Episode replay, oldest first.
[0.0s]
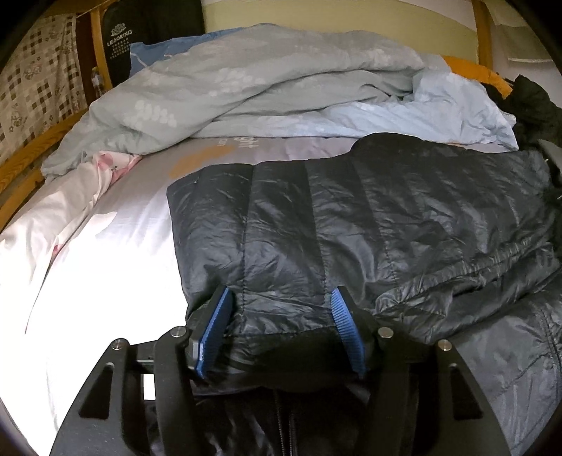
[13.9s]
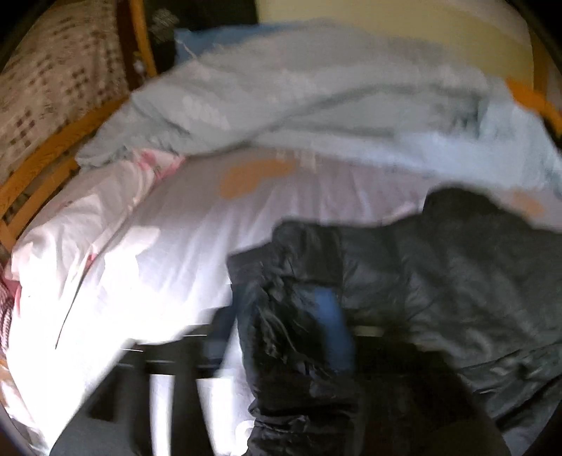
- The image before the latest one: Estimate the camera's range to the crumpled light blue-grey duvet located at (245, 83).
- The camera is 39 centimetres from the crumpled light blue-grey duvet located at (245, 83).
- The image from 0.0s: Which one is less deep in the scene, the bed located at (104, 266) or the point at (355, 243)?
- The point at (355, 243) is in front.
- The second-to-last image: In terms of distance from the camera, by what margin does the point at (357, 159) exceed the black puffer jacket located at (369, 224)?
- 6 centimetres behind.
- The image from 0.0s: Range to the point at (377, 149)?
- About 22 centimetres from the camera.
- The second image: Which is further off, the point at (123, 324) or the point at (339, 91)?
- The point at (339, 91) is further.
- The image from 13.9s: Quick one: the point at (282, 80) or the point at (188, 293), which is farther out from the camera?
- I think the point at (282, 80).
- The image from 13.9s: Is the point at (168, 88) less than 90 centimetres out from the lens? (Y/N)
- Y.
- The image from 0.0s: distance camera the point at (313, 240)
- Roughly 13 centimetres.
